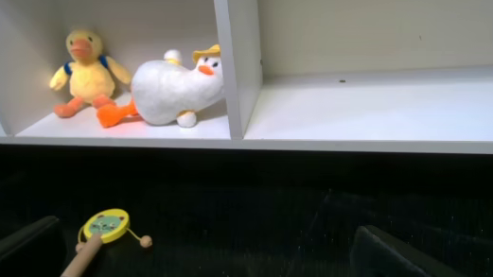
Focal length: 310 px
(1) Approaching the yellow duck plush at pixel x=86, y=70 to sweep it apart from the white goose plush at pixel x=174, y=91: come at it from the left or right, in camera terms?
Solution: right
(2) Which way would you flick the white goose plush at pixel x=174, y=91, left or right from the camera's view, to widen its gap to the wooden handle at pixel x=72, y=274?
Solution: right
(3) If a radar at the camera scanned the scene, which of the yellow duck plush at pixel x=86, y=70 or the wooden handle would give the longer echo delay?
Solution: the yellow duck plush
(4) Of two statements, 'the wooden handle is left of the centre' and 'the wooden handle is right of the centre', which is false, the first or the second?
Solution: the second
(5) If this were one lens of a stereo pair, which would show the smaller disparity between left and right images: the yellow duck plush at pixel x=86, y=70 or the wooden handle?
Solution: the yellow duck plush
